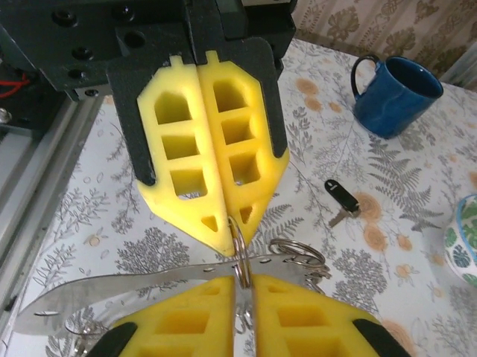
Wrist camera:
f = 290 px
After a horizontal flip of this photo, the blue mug would be on which side of the gripper: right or left?
Answer: left
Ignoring the half of the frame that the green-patterned bowl near (460, 232) is missing from, which half remains to look at, left or right?
Answer: right
With the gripper at the image centre, which of its sides is more likely to bump the blue mug, right or left?
Answer: right
